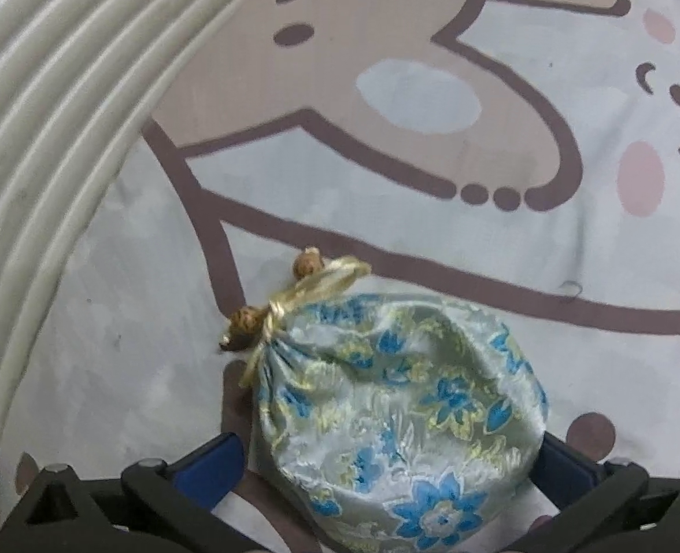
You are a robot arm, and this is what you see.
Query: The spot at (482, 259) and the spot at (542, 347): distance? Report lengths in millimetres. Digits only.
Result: 41
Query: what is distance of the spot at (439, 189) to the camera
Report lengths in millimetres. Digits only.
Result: 174
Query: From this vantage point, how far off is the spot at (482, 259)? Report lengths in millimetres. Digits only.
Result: 161
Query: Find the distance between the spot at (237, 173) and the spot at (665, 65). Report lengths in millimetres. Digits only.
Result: 264
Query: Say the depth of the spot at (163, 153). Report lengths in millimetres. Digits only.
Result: 206
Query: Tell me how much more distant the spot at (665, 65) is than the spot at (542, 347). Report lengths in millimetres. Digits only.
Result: 48
